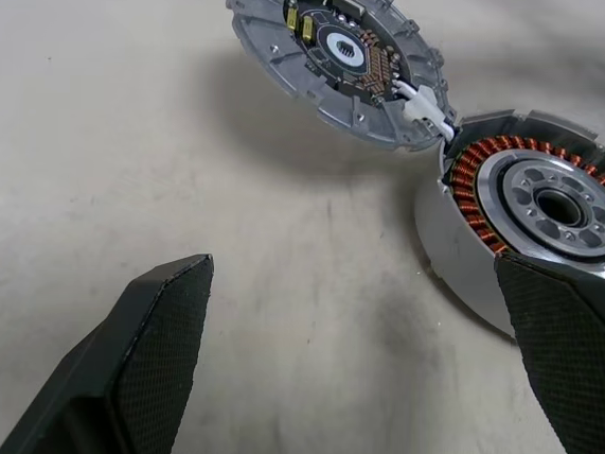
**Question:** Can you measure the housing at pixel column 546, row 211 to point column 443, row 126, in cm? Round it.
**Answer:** 4 cm

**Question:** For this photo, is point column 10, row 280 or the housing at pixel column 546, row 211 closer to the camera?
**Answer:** point column 10, row 280

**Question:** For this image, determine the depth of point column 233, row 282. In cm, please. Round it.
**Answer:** 11 cm

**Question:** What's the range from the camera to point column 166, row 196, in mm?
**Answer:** 128 mm

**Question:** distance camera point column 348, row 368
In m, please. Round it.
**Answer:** 0.11 m

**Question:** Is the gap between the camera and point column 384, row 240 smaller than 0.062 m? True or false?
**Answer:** false

